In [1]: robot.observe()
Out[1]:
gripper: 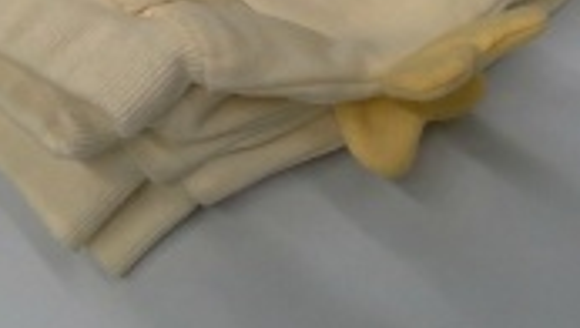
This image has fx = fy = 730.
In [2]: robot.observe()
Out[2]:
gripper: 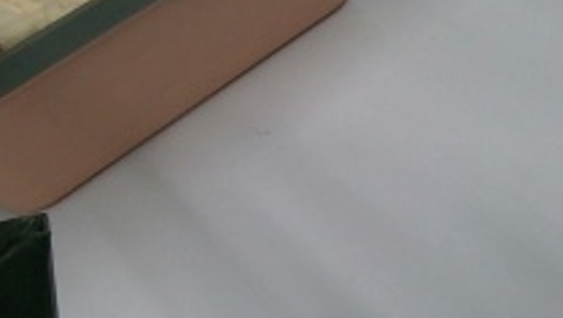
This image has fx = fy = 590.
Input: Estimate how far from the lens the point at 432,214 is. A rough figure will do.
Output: About 25 centimetres.
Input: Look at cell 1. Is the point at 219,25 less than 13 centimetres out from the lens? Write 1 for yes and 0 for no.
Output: 0
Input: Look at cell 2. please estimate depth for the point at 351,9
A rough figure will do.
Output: Approximately 36 centimetres.
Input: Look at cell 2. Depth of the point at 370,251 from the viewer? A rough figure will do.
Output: 25 centimetres, roughly.
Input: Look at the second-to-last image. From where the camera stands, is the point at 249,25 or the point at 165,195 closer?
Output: The nearer one is the point at 249,25.
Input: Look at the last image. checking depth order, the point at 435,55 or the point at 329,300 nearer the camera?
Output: Pretty sure it's the point at 329,300.
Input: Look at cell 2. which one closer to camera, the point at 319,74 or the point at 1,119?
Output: The point at 1,119 is closer to the camera.
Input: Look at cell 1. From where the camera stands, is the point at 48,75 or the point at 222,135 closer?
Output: The point at 48,75 is closer to the camera.
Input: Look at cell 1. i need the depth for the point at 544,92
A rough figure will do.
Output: Roughly 23 centimetres from the viewpoint.
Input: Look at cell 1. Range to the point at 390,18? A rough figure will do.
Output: The point at 390,18 sits about 21 centimetres away.
